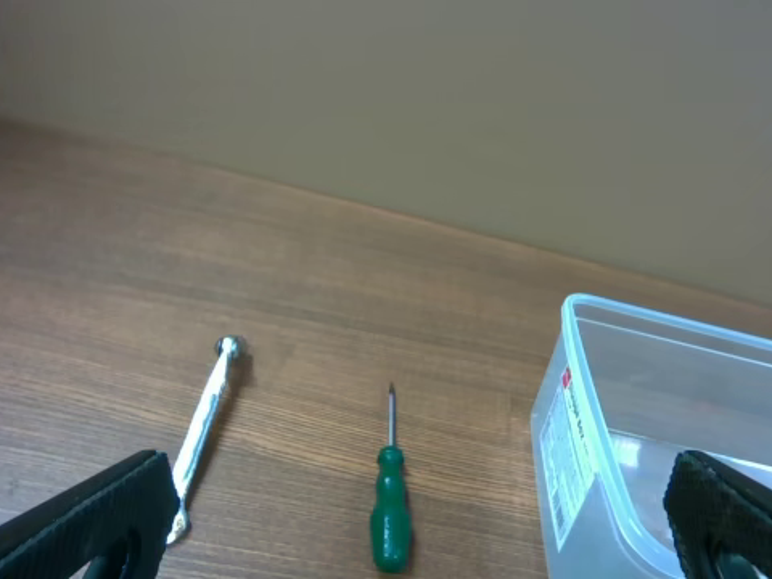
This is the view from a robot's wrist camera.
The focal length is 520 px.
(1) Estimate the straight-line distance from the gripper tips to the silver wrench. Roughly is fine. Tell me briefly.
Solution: Something like 0.27 meters.
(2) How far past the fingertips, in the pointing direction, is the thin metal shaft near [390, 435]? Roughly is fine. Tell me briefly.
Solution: 0.18 meters forward.
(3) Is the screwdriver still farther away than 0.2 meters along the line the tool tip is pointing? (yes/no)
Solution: No.
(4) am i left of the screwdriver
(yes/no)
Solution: No.
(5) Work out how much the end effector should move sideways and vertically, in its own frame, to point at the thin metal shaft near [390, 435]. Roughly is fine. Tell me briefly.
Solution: Go 0.02 meters left and 0.15 meters down.
